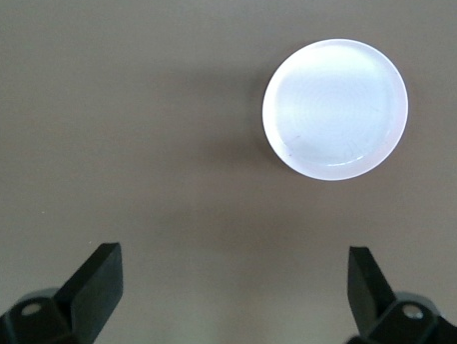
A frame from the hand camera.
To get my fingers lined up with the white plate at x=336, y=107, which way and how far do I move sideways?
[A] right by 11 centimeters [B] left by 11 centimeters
A
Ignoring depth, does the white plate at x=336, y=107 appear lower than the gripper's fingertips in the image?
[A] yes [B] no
B
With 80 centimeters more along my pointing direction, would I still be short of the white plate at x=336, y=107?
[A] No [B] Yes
A
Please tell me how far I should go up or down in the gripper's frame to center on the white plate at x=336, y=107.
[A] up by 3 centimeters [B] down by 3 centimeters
A
